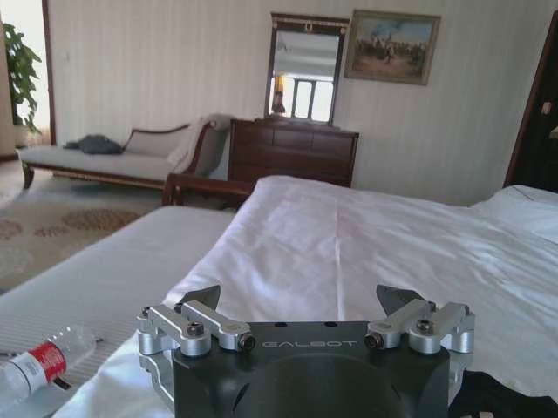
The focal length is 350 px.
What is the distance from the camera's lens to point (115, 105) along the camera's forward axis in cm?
363.0

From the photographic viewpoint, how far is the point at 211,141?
3.052 m

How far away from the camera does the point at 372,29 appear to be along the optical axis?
10.505ft

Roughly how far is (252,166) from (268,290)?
8.644ft

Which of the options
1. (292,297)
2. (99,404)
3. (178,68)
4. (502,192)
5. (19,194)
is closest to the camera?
(99,404)

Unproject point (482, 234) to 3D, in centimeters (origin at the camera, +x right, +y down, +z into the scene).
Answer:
(65.3, 7.1, 109.9)

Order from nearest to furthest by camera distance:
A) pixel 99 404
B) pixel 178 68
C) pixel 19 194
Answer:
pixel 99 404 < pixel 19 194 < pixel 178 68

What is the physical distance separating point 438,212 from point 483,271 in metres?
0.629

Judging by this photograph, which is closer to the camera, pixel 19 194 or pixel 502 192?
pixel 502 192

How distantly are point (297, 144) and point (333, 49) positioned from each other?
1.018 meters

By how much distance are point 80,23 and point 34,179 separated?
166.6 cm

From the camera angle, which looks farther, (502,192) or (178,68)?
(178,68)

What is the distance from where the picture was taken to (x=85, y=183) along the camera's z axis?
3.649 m

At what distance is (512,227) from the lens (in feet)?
4.291

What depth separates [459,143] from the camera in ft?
11.078

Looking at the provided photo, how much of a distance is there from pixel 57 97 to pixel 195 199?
1.907 metres

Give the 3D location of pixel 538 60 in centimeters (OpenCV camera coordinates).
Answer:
(237.1, -139.7, 312.9)

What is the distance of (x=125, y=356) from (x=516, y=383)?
0.529 metres

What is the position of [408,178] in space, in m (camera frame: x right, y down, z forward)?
(1.316, -0.356, 3.510)

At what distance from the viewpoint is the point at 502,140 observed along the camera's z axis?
10.913 ft

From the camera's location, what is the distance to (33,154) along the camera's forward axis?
3086 mm

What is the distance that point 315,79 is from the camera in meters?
3.344
